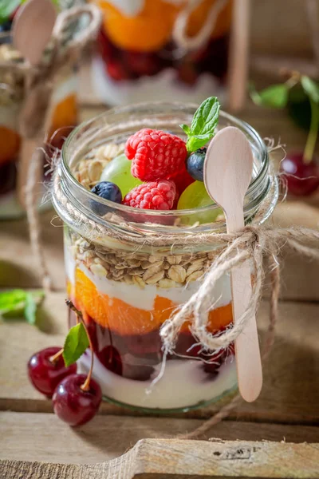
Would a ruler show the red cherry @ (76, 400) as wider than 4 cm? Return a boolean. false
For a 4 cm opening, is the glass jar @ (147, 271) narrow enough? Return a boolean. false
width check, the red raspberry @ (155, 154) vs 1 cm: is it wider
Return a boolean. true
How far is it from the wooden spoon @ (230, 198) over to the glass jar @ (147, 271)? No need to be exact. I get 5 cm.
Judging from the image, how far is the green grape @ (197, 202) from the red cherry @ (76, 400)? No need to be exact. Roughly 10 cm in a straight line.
